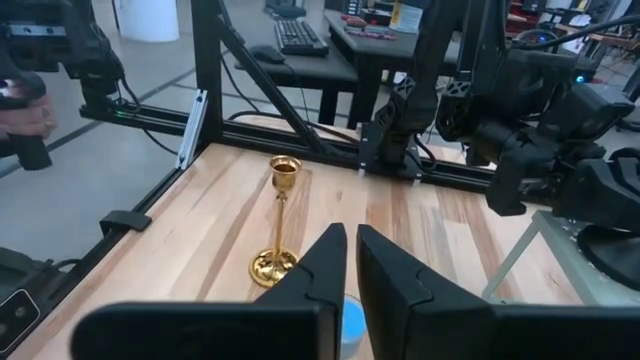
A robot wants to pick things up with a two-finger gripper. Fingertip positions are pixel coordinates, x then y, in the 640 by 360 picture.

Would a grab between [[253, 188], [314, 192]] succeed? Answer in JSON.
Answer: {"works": true}

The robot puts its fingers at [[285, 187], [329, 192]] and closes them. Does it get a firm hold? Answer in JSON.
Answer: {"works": false, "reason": "finger_hits_object"}

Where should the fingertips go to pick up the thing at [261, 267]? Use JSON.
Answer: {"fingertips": [[258, 184], [308, 187]]}

